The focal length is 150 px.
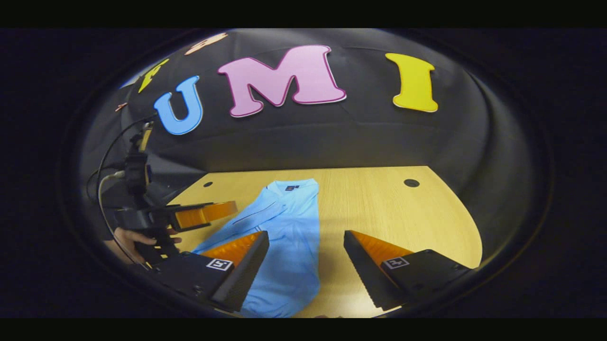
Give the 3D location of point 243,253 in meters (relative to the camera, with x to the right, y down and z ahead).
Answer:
(-0.049, 0.066, 0.094)

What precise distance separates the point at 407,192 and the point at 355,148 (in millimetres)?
266

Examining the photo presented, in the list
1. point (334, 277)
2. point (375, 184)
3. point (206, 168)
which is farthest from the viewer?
point (206, 168)

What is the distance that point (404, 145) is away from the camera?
429mm

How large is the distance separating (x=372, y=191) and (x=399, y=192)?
0.337 feet

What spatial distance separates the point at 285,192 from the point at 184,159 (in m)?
0.693

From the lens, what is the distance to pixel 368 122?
1.306 feet

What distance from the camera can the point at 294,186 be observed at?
0.512 metres

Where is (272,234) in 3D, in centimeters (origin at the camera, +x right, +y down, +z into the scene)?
(-7.8, 14.9, 33.0)

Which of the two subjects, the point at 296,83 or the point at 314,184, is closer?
the point at 296,83

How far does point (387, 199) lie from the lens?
0.383m

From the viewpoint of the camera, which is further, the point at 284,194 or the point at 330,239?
the point at 284,194

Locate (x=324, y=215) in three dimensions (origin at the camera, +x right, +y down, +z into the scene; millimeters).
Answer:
(55, 103, 375)

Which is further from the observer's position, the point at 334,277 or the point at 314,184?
the point at 314,184

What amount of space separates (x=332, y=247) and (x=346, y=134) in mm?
399

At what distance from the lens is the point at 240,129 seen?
0.478 metres

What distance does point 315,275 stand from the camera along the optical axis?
0.717 ft

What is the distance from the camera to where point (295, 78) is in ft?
0.986

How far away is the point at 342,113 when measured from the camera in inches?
15.36

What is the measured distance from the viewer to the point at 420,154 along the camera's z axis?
436 millimetres

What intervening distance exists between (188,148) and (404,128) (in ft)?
3.380

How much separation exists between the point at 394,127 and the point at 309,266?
528mm

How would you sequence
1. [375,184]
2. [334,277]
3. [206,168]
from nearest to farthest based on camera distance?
[334,277] → [375,184] → [206,168]
